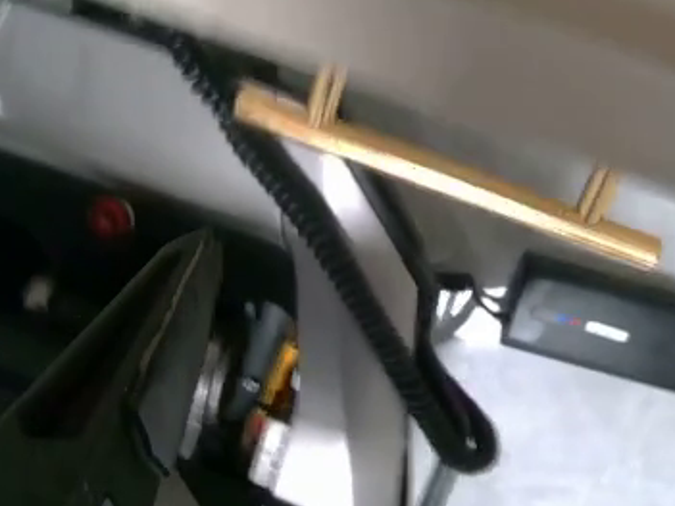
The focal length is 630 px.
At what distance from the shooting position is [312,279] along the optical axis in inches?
17.36

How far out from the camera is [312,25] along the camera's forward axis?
11.3cm

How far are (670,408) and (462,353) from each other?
0.796ft

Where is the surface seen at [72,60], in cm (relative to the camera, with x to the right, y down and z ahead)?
(-17.9, -13.1, 45.6)

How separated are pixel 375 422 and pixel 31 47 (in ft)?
1.17

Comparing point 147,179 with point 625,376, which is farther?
point 625,376

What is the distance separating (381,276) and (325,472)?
15.3 centimetres

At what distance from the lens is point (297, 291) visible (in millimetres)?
449

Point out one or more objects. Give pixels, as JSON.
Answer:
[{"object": "gold bar handle", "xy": [445, 166]}]

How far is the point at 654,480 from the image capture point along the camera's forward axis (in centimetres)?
69.8

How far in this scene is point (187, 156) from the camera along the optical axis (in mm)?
452

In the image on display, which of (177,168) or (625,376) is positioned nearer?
(177,168)

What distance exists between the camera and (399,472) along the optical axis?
497mm

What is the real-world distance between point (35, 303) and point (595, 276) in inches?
19.88

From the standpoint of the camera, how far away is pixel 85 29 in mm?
443

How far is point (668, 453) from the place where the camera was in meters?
0.68

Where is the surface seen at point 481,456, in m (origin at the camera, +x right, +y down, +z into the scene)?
(0.114, 0.162, 0.489)
